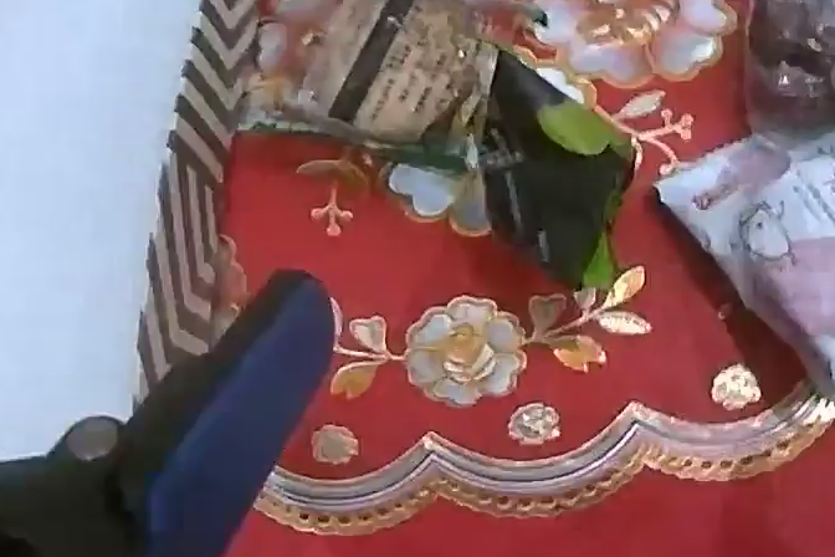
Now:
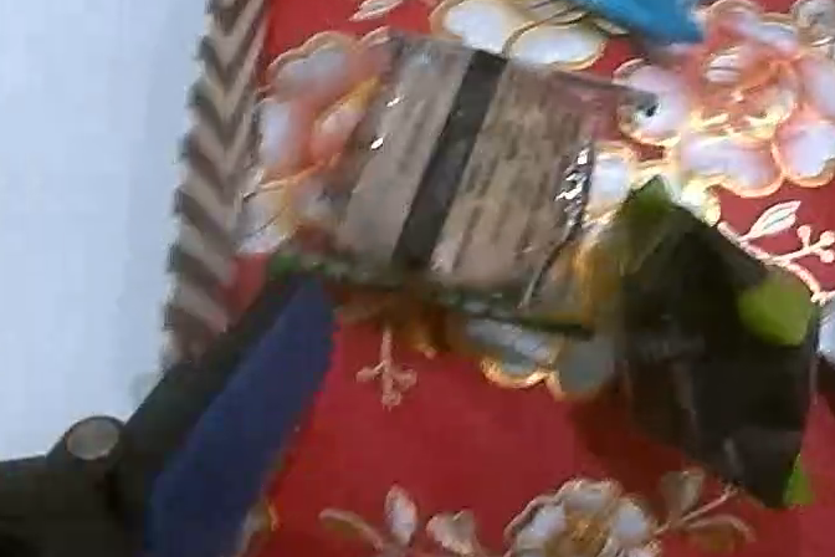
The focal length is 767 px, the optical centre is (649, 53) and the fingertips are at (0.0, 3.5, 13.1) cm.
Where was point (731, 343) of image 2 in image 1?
[538, 151]
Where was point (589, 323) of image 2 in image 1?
[462, 160]
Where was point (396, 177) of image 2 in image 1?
[338, 61]
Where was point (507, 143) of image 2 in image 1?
[418, 36]
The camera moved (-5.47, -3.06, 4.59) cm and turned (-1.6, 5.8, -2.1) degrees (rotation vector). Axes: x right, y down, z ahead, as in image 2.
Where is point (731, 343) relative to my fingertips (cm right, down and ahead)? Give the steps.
Match in image 1: (538, 151)
Lens distortion: small
With the camera's turn undone = (538, 151) rotated by (1.6, -5.8, 2.1) degrees = (455, 125)
Parallax in x = 455 − 731 = -276 px
Pixels from centre = 455 − 649 = -194 px
Depth = (focal length × move right − pixels from centre × move ahead) / parallax = (767 × (-5.47) − (-194) × 4.59) / (-276) = (-4195.49 − (-890.46)) / (-276) = -3305.03 / (-276) = 12.0 cm
Right of the camera ≈ 1.3 cm
Down from the camera ≈ 4.8 cm
Offset = (right, down, depth) − fingertips = (1.3, 4.8, 12.0) − (0.0, 3.5, 13.1) = (1.3, 1.3, -1.1) cm
If I closed now, would that point be between the fingertips? yes
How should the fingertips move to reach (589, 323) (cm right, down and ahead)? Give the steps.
Match in image 1: (462, 160)
Lens distortion: small
With the camera's turn undone = (462, 160) rotated by (1.6, -5.8, 2.1) degrees = (375, 133)
Parallax in x = 375 − 589 = -214 px
Pixels from centre = 375 − 649 = -274 px
Depth = (focal length × move right − pixels from centre × move ahead) / parallax = (767 × (-5.47) − (-274) × 4.59) / (-214) = (-4195.49 − (-1257.66)) / (-214) = -2937.83 / (-214) = 13.7 cm
Right of the camera ≈ -1.1 cm
Down from the camera ≈ 5.1 cm
Offset = (right, down, depth) − fingertips = (-1.1, 5.1, 13.7) − (0.0, 3.5, 13.1) = (-1.1, 1.6, 0.6) cm
If I closed now, would that point be between the fingertips? maybe
